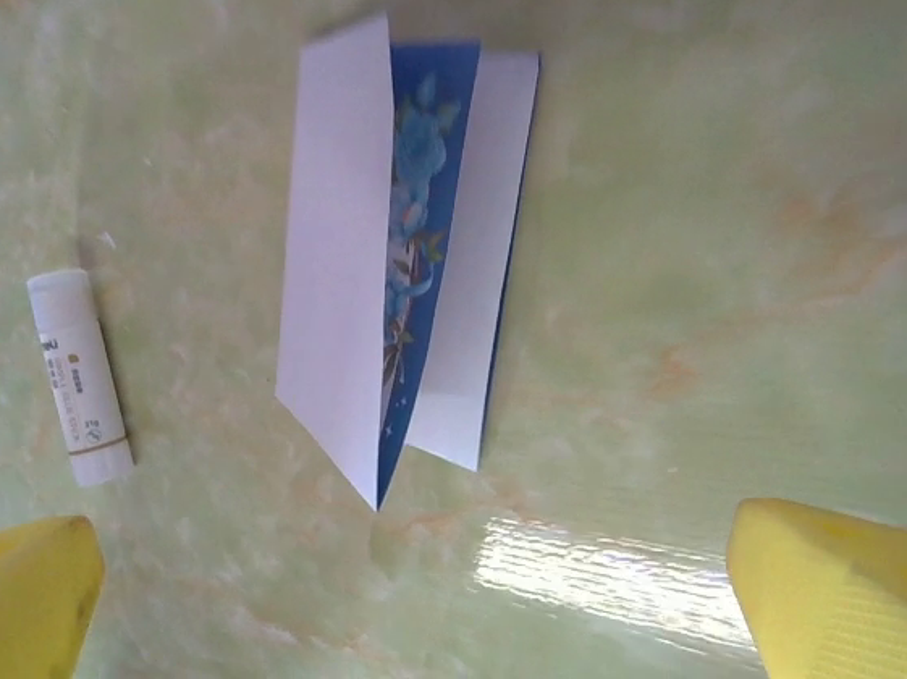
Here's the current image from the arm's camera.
### For alignment with the envelope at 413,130, how should the TCP move across and up or down in its own frame, in mm?
right by 2, then up by 40

### Distance the end effector must still advance to come level with the envelope, in mm?
106

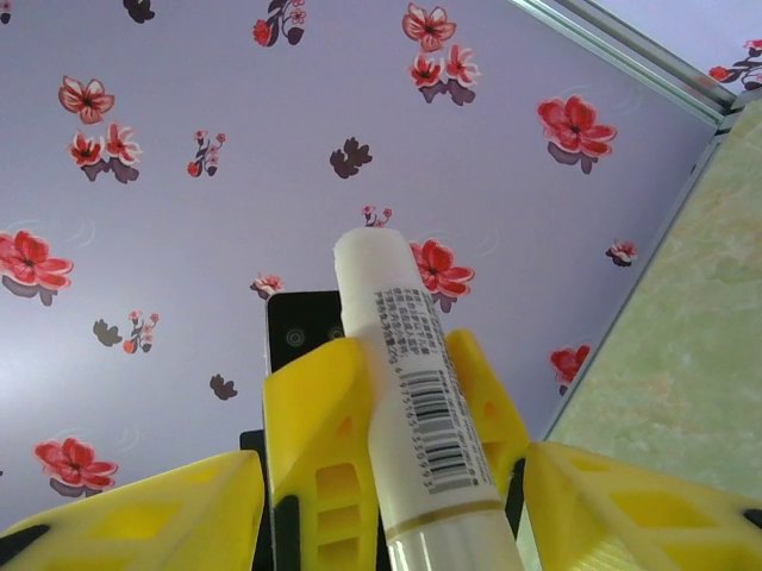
### For alignment with the barcode at 443,457, how should the TCP move across and up or down in its own frame, in mm?
right by 10, then up by 3

